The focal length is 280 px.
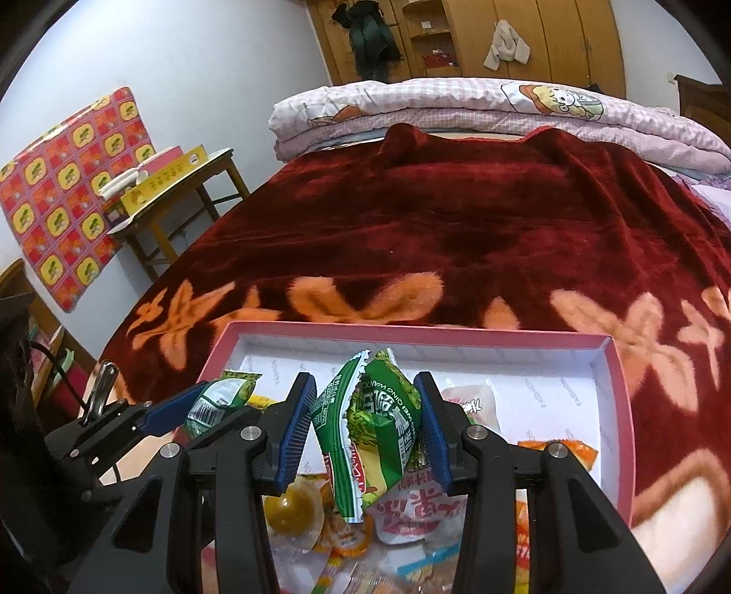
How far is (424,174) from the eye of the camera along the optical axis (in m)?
0.423

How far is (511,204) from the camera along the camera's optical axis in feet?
1.055

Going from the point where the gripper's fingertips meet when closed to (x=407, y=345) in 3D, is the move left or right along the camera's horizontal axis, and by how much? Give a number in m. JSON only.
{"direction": "right", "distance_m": 0.025}

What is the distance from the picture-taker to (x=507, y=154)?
0.461m

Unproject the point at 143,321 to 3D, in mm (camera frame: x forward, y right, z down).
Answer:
(324, -334, 22)

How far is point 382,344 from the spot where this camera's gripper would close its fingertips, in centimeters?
5.6

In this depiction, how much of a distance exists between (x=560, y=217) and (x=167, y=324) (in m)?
0.521

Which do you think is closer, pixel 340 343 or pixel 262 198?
pixel 340 343

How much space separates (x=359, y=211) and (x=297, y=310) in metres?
0.183

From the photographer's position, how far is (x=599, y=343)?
129 millimetres

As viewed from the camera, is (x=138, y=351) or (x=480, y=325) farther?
(x=138, y=351)

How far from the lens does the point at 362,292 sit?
24.1 centimetres

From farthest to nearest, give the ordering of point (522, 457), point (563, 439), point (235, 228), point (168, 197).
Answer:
point (168, 197) > point (235, 228) > point (563, 439) > point (522, 457)

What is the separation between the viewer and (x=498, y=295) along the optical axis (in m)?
0.213

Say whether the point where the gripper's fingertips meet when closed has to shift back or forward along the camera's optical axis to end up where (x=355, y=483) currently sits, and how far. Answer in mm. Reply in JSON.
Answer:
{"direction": "back", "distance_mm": 52}

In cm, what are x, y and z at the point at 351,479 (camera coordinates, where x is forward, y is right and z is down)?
(7.8, -0.5, 5.5)

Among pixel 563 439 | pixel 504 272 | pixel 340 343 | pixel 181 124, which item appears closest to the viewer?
pixel 563 439

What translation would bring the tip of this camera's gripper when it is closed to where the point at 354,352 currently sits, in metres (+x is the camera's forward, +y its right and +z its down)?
(0.066, -0.009, -0.005)

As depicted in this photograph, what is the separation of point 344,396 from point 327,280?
176 mm

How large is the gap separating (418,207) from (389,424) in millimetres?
314

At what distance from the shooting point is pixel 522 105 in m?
0.551

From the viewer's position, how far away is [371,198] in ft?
1.290

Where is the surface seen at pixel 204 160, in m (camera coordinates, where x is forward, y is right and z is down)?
(1.030, -0.762, -0.689)

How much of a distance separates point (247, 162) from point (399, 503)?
6.824 ft

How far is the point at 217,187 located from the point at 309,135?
946mm

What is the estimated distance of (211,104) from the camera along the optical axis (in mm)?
1244
